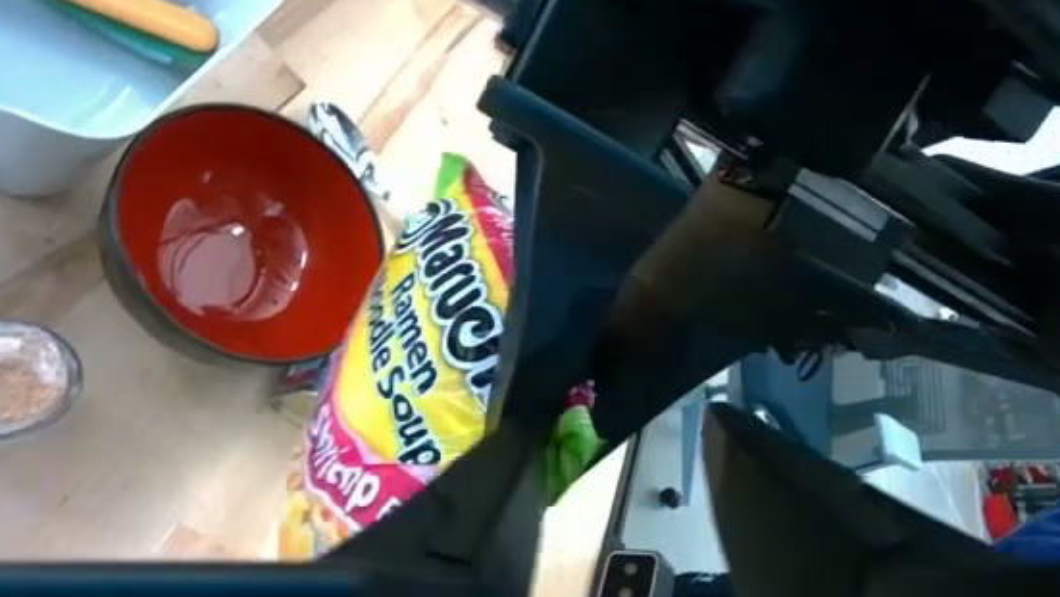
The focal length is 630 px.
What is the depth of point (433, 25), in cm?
46.9
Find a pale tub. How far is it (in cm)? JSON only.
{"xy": [64, 83], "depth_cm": 27.1}
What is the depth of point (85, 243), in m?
0.266
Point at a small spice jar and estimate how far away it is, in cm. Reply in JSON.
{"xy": [4, 384], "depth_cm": 19.2}
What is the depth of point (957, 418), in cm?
162.8
